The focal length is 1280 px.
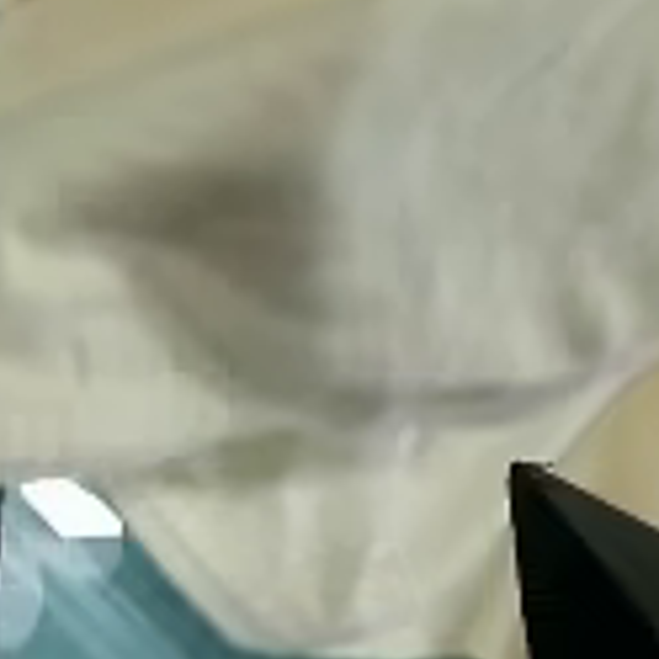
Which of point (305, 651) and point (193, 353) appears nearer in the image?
point (193, 353)

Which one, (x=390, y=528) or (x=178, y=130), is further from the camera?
(x=390, y=528)

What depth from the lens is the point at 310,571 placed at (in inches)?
10.94

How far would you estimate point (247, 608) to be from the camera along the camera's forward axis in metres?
0.269

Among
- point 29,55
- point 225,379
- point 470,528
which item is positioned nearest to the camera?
point 29,55

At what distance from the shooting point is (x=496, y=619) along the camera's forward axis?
1.147 feet

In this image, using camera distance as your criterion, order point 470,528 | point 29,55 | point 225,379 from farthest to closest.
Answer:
1. point 470,528
2. point 225,379
3. point 29,55

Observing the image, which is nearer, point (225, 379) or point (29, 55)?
point (29, 55)

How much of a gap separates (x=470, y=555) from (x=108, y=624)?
112 mm

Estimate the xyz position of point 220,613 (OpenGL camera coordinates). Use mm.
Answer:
(-23, -59, -264)

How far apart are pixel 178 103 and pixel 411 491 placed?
0.131 m

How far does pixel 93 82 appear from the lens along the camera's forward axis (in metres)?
0.179

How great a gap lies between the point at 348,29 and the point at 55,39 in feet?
0.167

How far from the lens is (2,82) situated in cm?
17.0

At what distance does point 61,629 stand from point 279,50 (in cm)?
11.2

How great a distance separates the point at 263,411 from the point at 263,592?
0.050 m

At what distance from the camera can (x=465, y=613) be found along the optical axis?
0.337m

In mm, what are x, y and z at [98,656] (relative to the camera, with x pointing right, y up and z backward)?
(-44, -63, -244)

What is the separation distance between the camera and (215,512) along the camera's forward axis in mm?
249

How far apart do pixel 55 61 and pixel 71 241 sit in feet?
0.088

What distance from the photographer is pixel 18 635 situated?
0.735 ft

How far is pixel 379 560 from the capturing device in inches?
11.50

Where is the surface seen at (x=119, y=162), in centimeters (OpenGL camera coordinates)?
(-3.1, 2.5, -18.6)
